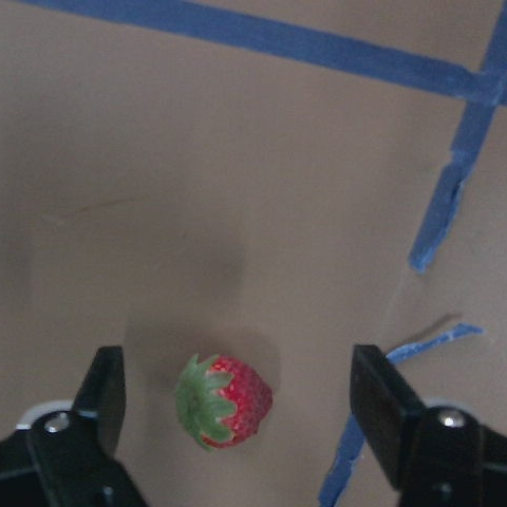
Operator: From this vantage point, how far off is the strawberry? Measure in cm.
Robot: 16.0 centimeters or so.
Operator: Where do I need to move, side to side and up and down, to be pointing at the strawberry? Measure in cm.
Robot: Roughly 0.4 centimeters to the left and 0.9 centimeters down.
